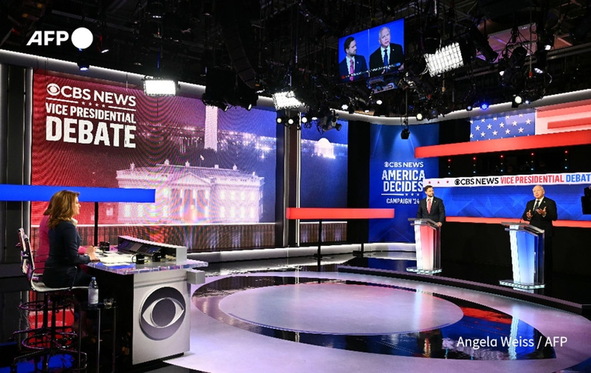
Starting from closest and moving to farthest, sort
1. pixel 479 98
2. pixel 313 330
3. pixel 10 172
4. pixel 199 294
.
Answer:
pixel 313 330
pixel 199 294
pixel 10 172
pixel 479 98

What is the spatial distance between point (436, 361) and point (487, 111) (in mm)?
8385

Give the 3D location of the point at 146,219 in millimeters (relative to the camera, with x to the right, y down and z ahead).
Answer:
(-2957, 654, 9406)

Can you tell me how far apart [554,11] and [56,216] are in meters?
7.89

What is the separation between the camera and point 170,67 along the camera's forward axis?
8.00 meters

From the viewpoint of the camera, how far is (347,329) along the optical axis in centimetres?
466

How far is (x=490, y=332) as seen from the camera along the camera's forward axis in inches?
182

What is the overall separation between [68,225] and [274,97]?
6159 mm

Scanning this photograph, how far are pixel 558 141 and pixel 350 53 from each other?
15.3 ft

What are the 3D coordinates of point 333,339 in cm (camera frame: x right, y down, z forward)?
(35, 139, 429)

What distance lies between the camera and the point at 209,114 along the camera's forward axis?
10375 mm

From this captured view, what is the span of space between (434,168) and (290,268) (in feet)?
16.6

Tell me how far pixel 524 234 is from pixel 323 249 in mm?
5843

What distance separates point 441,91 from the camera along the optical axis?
977cm

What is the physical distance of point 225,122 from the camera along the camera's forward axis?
1060cm

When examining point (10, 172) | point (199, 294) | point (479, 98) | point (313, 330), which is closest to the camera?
point (313, 330)

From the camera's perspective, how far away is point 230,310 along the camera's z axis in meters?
5.41

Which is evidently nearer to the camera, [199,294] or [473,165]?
[199,294]

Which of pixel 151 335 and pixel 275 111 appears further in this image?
pixel 275 111

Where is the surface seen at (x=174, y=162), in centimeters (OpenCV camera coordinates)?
(-250, -49, 984)

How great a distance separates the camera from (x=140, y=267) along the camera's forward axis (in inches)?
139

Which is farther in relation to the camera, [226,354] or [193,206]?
[193,206]

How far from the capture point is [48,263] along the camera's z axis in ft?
11.1
